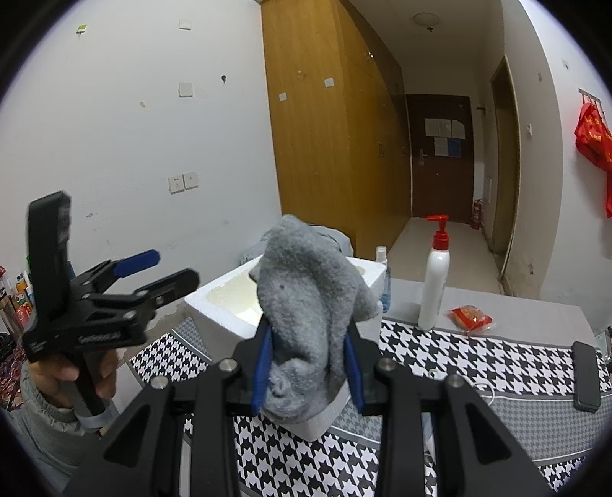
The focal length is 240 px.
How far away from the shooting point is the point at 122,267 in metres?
0.193

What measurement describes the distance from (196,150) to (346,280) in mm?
1289

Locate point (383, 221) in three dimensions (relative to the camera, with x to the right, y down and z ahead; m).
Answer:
(0.736, -0.368, 2.135)

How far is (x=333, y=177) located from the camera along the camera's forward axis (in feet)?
4.707

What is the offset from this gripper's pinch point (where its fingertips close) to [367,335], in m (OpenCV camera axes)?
(0.069, 0.051, 0.126)

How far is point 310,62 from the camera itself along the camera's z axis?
1127mm

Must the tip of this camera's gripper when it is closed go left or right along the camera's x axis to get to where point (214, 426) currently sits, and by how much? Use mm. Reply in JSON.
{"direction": "left", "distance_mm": 27}

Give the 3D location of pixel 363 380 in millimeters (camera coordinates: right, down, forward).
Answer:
(20, 42, 73)

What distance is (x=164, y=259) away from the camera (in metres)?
1.038

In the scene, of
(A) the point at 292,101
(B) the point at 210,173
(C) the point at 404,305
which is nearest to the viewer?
(C) the point at 404,305

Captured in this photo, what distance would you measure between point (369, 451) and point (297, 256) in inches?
9.93

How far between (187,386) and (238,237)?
1447 mm

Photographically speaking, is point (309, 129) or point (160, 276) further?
point (309, 129)

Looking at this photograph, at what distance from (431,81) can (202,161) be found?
3.608 metres

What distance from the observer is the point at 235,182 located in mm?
1339

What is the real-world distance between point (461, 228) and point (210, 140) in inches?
133.86

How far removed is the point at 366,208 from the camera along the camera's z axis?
65.33 inches

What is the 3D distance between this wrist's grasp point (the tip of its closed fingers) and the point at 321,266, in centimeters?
4.0

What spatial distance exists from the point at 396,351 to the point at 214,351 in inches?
10.83

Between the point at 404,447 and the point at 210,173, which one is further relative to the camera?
the point at 210,173

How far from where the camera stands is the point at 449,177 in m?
3.008

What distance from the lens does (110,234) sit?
0.769 m

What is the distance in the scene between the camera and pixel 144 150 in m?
0.820

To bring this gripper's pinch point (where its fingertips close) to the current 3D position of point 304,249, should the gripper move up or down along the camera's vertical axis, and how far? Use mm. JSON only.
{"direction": "up", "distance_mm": 41}

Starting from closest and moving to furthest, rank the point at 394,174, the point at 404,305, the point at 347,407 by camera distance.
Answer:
the point at 347,407, the point at 404,305, the point at 394,174

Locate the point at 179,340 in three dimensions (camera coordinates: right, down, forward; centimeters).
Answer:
(-25.9, 16.4, 40.8)

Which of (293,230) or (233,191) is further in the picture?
(233,191)
